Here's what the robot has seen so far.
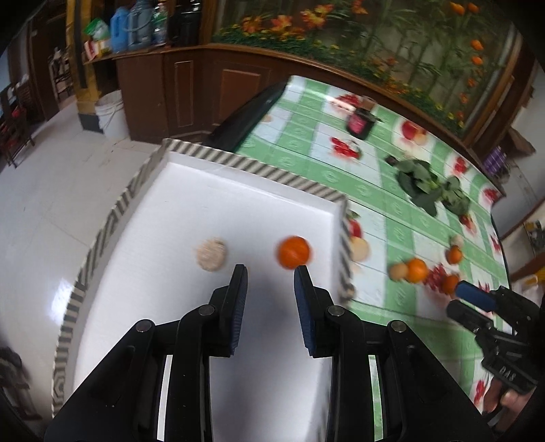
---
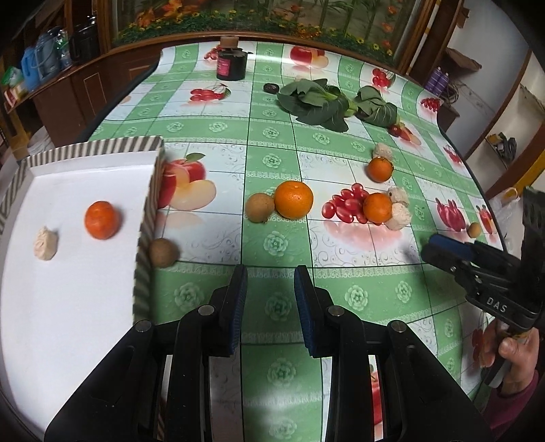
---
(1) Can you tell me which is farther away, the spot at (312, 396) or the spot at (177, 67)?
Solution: the spot at (177, 67)
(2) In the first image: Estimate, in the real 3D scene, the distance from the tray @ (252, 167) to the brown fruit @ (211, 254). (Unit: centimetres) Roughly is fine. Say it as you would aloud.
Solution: eleven centimetres
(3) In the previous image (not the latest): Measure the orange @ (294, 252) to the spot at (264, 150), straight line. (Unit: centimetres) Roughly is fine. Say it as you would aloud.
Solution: nineteen centimetres
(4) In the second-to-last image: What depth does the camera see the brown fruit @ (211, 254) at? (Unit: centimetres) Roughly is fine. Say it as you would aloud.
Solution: eighteen centimetres
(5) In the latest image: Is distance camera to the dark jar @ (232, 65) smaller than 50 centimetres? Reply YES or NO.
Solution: YES
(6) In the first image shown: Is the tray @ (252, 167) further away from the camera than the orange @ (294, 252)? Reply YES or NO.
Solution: YES
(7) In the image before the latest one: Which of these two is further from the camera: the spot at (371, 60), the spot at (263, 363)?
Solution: the spot at (371, 60)
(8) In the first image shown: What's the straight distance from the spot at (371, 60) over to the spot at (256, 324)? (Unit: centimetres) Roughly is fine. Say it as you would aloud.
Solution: one hundred thirty-four centimetres
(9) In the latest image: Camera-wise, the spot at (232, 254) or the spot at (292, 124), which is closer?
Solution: the spot at (232, 254)
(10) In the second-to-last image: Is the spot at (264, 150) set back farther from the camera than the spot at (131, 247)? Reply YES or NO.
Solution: YES
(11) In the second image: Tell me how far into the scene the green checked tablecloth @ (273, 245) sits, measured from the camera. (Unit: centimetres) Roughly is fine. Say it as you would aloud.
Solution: eighteen centimetres
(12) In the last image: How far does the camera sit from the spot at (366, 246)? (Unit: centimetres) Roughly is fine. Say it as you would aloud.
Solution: nineteen centimetres
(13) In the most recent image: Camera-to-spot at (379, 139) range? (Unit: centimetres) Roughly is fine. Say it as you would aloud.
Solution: thirty centimetres
